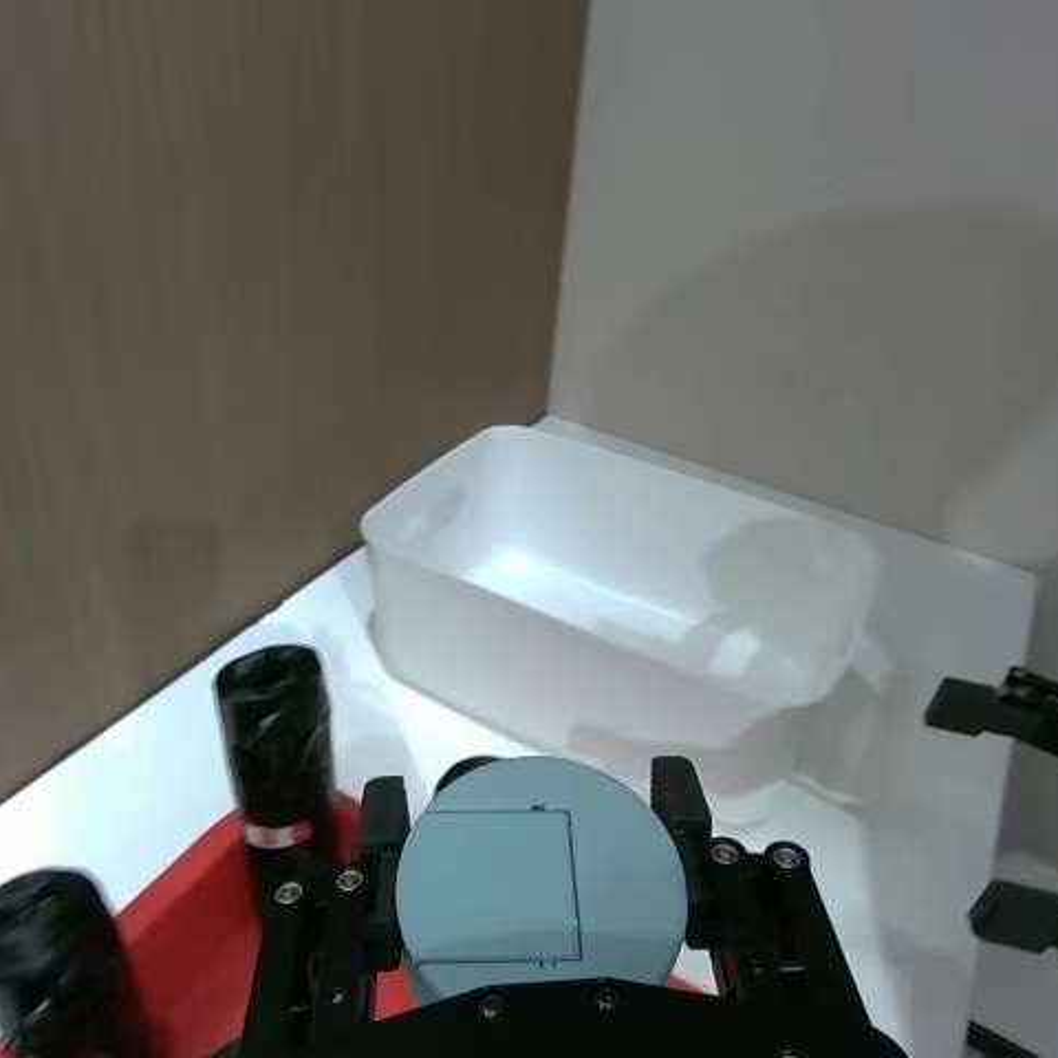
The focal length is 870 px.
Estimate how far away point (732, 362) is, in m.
0.829
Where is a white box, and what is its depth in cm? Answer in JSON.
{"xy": [620, 611], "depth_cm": 67.9}
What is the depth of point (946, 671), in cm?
64.6
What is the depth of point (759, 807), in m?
0.492
